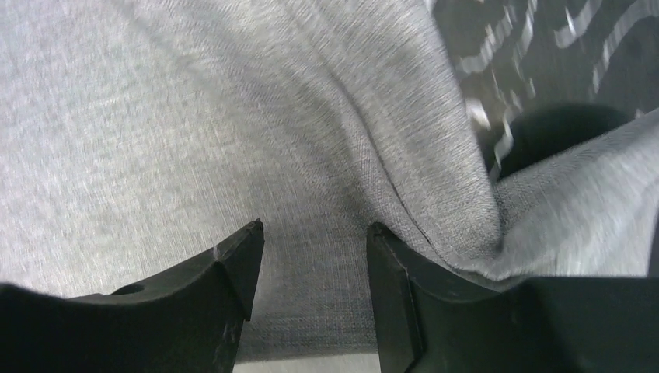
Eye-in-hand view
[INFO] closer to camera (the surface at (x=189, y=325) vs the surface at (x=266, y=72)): the surface at (x=189, y=325)
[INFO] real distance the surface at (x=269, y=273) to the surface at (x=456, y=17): 13.3 centimeters
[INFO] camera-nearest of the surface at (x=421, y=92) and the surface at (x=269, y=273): the surface at (x=421, y=92)
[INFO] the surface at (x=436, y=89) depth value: 12.7 centimeters
